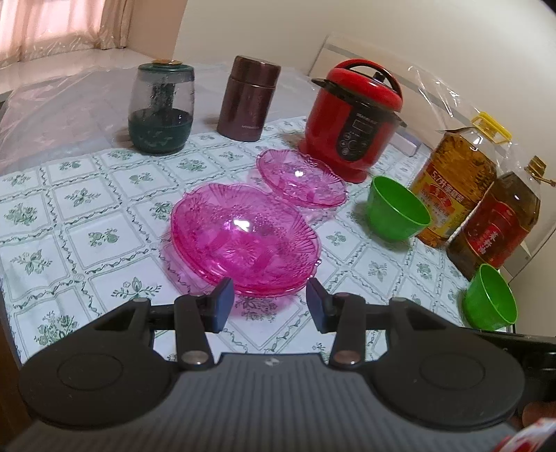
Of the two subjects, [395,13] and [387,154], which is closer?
[387,154]

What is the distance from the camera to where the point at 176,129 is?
0.417 meters

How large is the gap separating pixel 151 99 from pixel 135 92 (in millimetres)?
39

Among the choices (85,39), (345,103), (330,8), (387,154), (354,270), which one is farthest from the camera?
(330,8)

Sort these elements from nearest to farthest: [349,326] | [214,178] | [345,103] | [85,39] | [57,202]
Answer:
[349,326], [57,202], [214,178], [345,103], [85,39]

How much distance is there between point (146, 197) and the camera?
0.342m

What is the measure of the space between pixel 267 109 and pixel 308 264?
16.48 inches

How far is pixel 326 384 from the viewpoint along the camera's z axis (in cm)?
5.0

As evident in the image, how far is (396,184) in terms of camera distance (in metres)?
0.522

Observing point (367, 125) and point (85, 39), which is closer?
point (367, 125)

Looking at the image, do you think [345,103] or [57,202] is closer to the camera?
[57,202]

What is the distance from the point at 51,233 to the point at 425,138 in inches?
75.62

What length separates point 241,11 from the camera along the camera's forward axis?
3.415ft

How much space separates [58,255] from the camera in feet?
0.707

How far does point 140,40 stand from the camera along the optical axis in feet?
3.646

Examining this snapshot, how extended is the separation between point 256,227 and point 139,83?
316 millimetres

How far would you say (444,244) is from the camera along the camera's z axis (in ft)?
1.881

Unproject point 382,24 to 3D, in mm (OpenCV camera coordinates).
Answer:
(826, -1454, 1392)

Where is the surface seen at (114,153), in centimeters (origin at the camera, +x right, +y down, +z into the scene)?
(-27.8, -11.9, 38.8)

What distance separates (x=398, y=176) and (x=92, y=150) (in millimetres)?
850

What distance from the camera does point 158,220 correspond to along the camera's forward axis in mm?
320

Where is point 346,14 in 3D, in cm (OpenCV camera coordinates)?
(59.4, -162.6, 150.5)

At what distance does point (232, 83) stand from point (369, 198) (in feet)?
1.257
